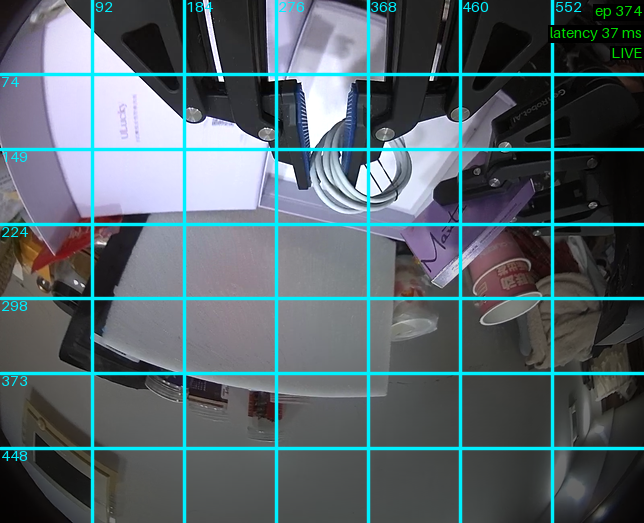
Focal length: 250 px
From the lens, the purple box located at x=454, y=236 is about 0.135m away.
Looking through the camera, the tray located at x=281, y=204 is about 0.276m away.
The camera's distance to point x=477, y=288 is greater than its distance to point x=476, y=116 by 0.038m.
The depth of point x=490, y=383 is 0.629m.
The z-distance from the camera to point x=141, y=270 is 0.189m.
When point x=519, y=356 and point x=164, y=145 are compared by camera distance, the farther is point x=519, y=356.
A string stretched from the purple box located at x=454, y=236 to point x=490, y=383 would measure 0.851m.
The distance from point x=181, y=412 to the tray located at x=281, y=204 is 0.373m.
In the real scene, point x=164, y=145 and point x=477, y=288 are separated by 0.359m, point to point.
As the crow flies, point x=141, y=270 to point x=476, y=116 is 0.392m.
